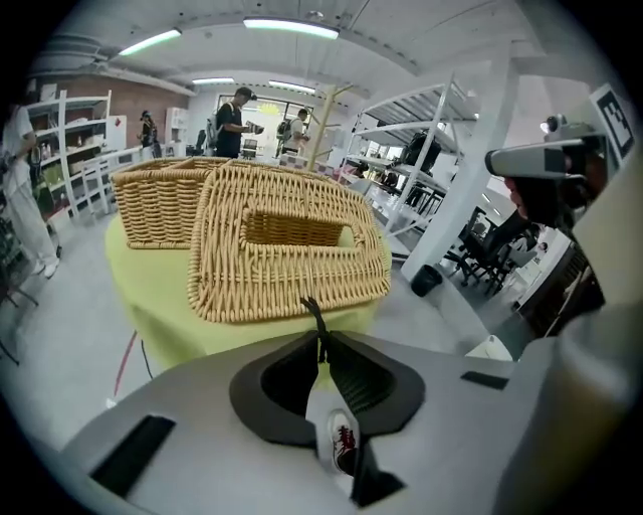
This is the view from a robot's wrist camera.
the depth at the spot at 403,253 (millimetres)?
It's about 1673 mm away.
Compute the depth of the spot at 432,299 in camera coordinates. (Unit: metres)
The spot at 432,299 sits about 1.369 m away.
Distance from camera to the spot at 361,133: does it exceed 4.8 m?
nope
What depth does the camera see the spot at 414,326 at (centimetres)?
It's about 108.6 cm away.
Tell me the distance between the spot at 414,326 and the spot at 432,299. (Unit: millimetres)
About 504 mm.
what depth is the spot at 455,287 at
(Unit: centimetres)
116.6 cm.
